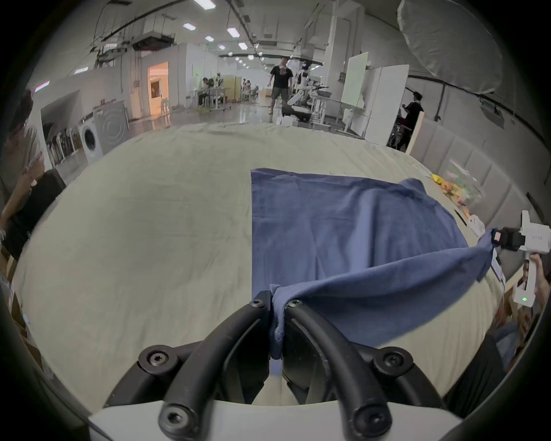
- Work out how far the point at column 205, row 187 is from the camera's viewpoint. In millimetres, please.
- 309 millimetres
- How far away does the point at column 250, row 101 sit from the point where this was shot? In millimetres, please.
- 5319 millimetres
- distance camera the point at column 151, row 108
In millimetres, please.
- 4239 millimetres
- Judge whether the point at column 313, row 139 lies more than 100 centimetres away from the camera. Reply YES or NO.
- NO
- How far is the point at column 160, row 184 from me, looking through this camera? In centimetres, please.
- 30.7 centimetres
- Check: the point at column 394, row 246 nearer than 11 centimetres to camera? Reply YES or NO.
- NO
